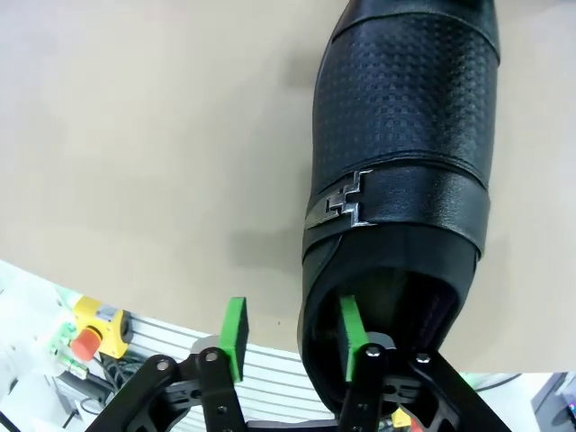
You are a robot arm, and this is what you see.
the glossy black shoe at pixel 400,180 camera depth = 113 mm
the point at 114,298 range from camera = 254 mm
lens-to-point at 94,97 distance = 186 mm
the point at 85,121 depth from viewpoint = 193 mm
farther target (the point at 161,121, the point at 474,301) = The point at 474,301
